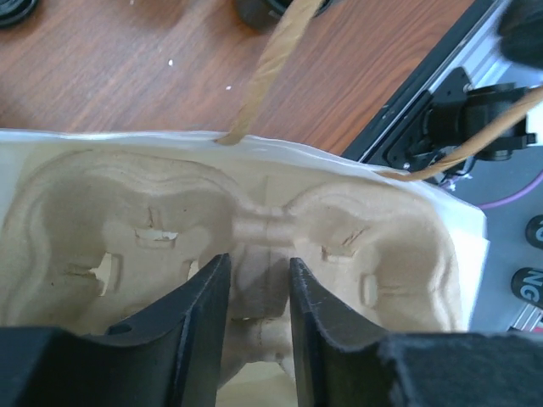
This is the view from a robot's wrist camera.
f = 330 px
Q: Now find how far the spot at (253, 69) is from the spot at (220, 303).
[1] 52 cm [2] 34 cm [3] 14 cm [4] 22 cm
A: 2
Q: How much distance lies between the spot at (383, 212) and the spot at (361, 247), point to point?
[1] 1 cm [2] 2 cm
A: 2
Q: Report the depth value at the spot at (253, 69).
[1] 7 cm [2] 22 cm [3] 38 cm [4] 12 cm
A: 3
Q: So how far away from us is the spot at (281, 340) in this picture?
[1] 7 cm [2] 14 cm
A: 2
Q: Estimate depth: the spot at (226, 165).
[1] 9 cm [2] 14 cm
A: 2
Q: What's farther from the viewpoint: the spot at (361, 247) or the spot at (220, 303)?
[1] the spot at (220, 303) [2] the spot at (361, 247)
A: 2
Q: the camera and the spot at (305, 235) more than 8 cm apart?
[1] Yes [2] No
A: 1
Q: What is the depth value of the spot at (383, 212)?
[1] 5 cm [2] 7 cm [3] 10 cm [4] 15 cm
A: 4
